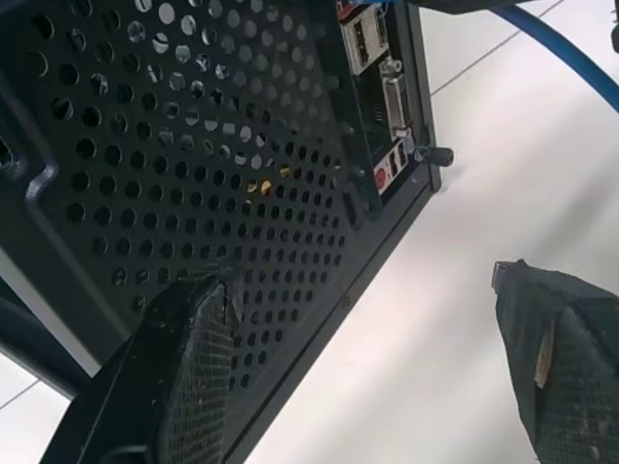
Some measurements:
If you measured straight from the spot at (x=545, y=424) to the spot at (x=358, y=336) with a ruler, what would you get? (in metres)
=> about 0.149 m
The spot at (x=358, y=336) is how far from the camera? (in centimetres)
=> about 22.9 cm
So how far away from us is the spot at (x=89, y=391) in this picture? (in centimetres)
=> about 6.8 cm
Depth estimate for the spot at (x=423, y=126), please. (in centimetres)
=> about 26.6 cm
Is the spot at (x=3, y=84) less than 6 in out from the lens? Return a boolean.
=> true
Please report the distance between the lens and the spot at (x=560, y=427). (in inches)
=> about 3.0 in
